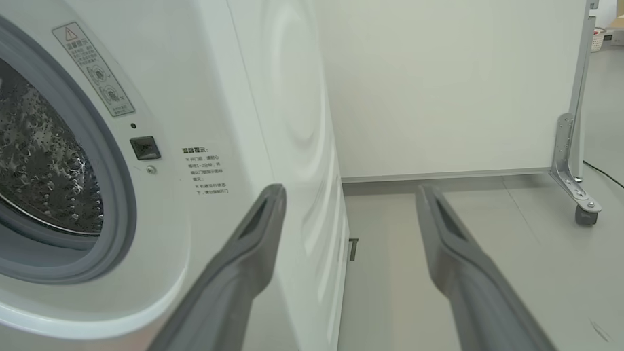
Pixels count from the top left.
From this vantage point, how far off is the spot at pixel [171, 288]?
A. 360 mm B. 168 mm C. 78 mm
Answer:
A.
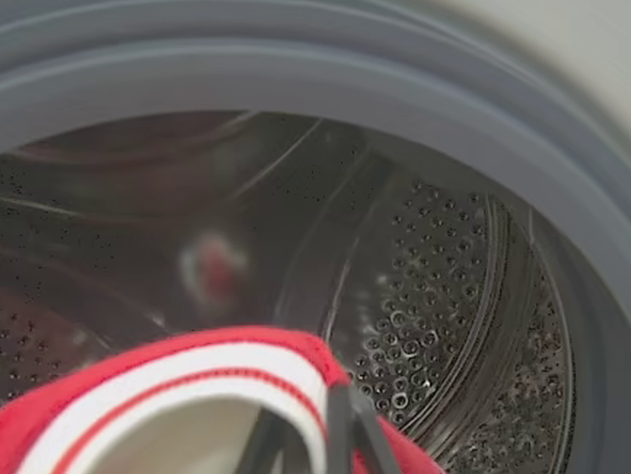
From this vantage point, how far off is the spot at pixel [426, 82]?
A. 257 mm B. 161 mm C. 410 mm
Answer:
B.
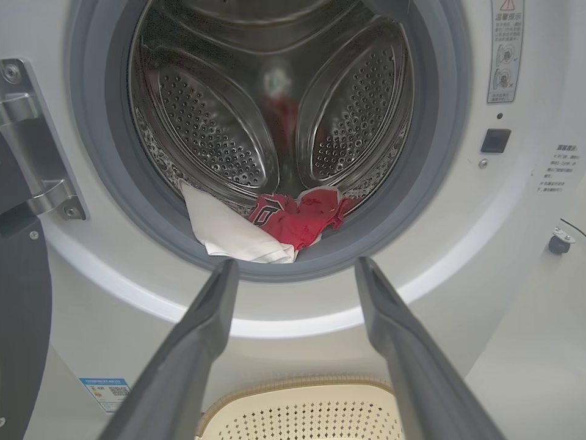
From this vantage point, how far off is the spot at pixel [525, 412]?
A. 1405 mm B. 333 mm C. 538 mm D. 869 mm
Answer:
C.
